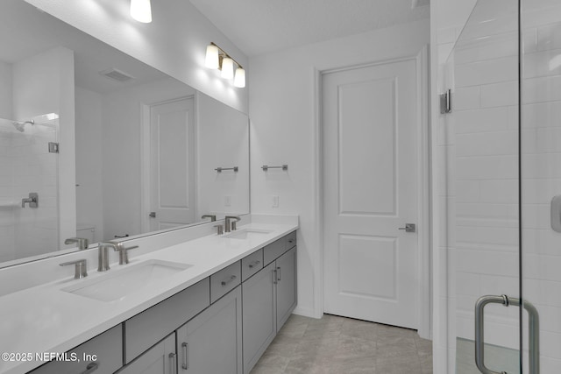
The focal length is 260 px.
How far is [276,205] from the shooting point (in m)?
2.52

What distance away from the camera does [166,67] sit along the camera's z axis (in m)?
1.69

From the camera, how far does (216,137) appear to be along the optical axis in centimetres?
222

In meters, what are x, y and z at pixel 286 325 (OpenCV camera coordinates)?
(0.05, 1.20, 2.26)

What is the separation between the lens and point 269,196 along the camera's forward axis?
2.55m

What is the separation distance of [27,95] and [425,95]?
2.37 meters

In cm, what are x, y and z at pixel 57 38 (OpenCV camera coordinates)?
(-97, -64, 113)

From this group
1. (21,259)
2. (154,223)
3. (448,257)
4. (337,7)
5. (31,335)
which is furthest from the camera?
(337,7)

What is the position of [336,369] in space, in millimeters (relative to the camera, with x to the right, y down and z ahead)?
(366, 1198, 1720)

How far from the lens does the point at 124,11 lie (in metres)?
1.42

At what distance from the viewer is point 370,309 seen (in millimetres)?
2305

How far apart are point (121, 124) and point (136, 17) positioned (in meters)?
0.58

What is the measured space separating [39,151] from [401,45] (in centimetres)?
244

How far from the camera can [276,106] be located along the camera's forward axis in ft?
8.27

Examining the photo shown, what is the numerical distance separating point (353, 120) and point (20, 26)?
213 centimetres

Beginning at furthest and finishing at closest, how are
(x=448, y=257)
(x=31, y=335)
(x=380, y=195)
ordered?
1. (x=380, y=195)
2. (x=448, y=257)
3. (x=31, y=335)

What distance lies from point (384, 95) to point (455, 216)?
1.37m

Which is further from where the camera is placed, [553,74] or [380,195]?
[380,195]

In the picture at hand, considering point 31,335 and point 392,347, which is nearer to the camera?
point 31,335

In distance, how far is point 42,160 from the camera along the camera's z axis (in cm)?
107

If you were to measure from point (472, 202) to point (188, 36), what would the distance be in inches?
79.0

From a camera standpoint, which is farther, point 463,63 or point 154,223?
point 154,223

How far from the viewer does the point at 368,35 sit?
2221mm
